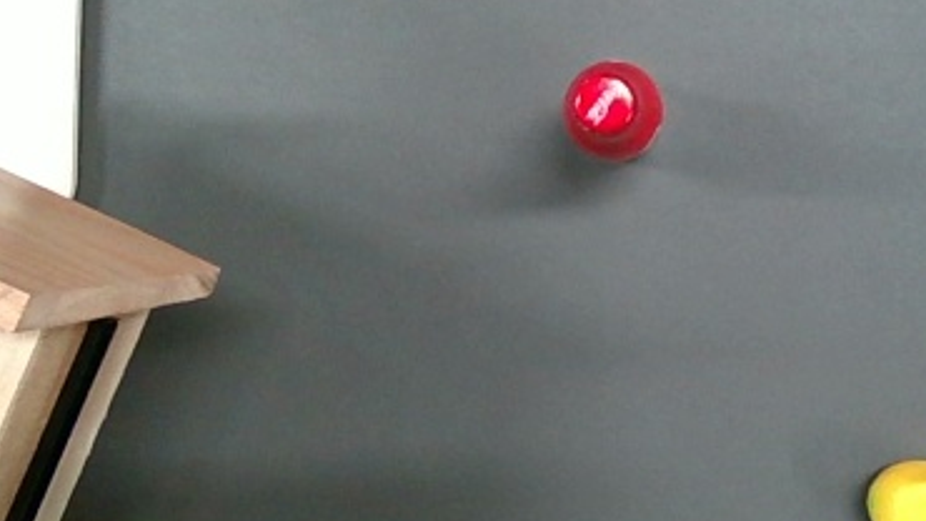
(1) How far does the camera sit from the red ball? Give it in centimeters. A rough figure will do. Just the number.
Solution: 45
